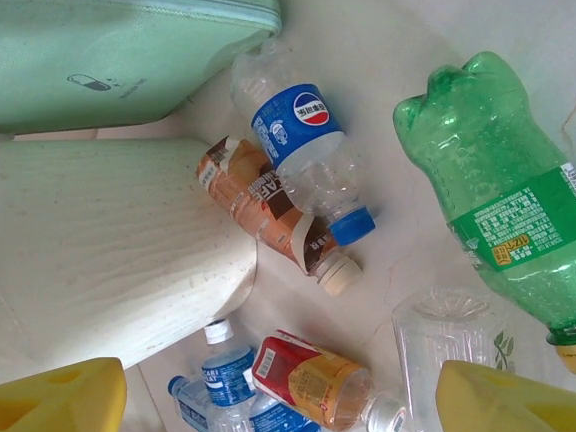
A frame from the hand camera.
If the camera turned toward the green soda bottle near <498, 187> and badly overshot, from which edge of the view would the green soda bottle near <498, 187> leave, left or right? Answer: left
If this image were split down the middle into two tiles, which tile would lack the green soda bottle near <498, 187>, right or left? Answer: left
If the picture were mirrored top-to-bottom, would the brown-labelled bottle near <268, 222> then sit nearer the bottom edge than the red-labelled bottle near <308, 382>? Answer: yes
